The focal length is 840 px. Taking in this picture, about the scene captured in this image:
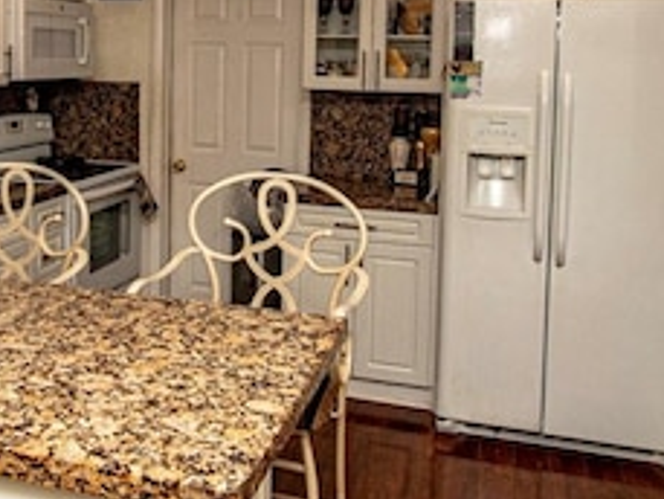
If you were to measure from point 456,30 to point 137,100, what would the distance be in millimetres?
1922

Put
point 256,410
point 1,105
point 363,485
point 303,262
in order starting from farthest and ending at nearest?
point 1,105, point 363,485, point 303,262, point 256,410

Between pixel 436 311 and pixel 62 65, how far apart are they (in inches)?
85.4

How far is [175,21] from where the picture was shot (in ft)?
14.5

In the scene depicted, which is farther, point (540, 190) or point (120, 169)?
point (120, 169)

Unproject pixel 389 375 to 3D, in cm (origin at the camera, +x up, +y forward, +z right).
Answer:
(-53, 391, 22)

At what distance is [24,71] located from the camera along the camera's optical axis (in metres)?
3.71

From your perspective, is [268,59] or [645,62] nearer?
[645,62]

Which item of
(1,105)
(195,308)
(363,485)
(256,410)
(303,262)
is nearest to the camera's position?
(256,410)

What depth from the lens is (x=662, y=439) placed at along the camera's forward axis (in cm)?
354

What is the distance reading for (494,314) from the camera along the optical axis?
3543 mm

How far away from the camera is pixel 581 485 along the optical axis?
3.37 meters

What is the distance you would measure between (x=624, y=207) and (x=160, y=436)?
8.46 feet

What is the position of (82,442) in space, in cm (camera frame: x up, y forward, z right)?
(-26, 115, -34)

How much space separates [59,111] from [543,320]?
9.10 feet

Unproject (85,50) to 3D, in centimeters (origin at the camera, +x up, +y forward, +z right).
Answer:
(107, 429, -133)

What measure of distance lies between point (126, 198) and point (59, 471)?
339 centimetres

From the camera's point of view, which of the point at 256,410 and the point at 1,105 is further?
the point at 1,105

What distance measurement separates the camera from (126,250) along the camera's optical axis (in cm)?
447

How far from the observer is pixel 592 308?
3.47 meters

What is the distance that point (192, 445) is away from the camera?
118 cm

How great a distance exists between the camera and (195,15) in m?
4.41

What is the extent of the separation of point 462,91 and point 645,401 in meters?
1.35
